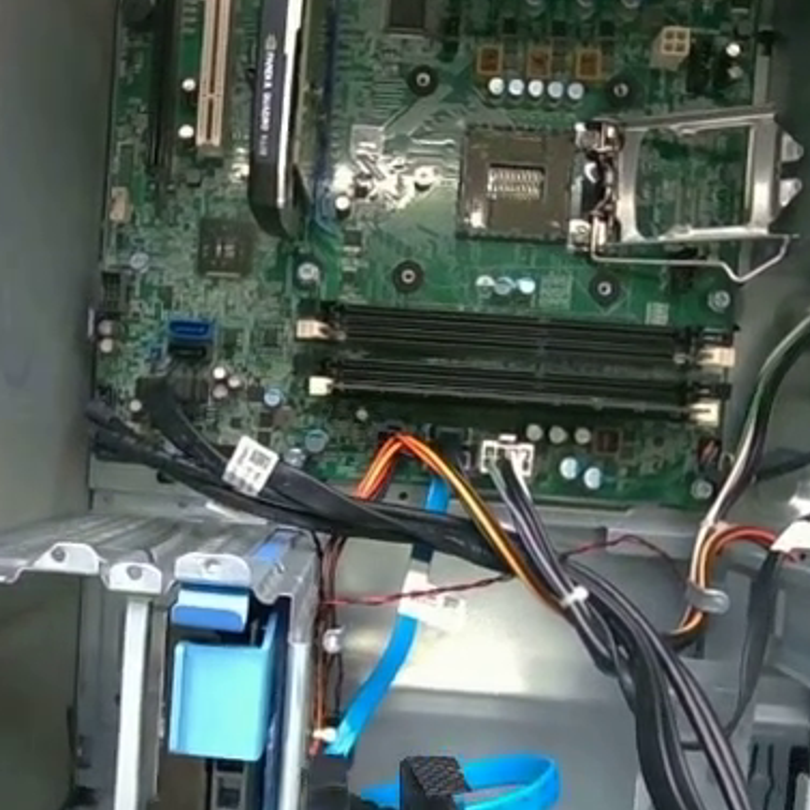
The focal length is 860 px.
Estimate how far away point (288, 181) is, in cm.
26.5
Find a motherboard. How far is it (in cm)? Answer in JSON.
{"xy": [424, 179], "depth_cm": 32.4}
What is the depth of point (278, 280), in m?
0.331
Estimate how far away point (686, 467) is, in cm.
32.5
